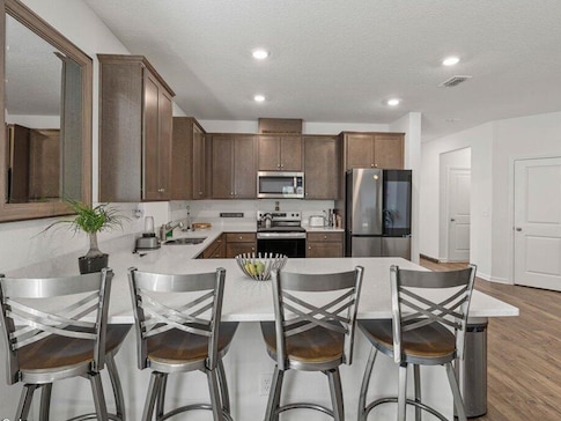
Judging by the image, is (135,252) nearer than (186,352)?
No

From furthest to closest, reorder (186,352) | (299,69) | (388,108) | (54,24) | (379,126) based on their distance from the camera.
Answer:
(379,126) → (388,108) → (299,69) → (54,24) → (186,352)

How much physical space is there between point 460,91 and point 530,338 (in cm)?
270

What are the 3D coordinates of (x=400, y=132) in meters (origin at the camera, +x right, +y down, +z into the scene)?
(1.82, -1.19, 4.90)

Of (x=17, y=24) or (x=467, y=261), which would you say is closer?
(x=17, y=24)

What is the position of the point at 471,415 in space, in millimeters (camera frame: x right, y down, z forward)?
(1199, 1286, 2103)

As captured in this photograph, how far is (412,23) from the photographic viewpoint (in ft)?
7.45

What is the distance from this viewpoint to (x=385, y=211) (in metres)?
4.52

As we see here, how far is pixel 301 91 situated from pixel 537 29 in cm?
217

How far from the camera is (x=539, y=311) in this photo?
403 cm

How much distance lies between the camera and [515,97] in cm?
396

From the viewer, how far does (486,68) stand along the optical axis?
3055 mm

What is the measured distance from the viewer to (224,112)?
15.4 feet

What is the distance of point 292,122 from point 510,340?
3833 mm

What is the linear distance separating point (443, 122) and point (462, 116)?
38 cm

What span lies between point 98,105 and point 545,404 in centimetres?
366

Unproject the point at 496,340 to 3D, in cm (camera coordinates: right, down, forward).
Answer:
(208, 125, 320)

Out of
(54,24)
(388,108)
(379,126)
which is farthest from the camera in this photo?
(379,126)

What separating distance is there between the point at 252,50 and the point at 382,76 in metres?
1.42

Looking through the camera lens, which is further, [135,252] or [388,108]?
[388,108]

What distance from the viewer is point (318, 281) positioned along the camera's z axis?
129cm

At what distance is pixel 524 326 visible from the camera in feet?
11.6

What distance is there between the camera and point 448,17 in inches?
86.2
